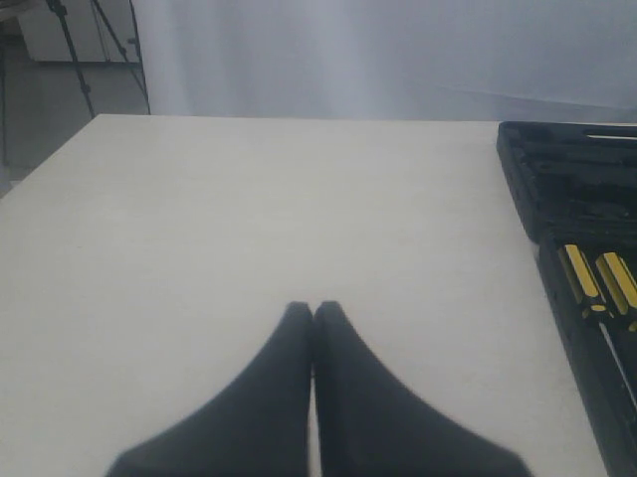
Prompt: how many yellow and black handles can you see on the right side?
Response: two handles

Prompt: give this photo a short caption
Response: mostly bare table with black tool case

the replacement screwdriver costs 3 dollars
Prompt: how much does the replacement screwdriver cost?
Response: the replacement screwdriver costs 3 dollars.

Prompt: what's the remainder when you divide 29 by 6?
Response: the remainder is 5.

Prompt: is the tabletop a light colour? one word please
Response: yes

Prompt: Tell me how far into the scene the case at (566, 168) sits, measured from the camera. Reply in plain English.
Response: The case at (566, 168) sits about 18.9 inches away.

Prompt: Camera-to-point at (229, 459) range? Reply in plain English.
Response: The point at (229, 459) sits about 2.1 inches away.

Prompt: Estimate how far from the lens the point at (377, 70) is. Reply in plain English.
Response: 28.1 inches.

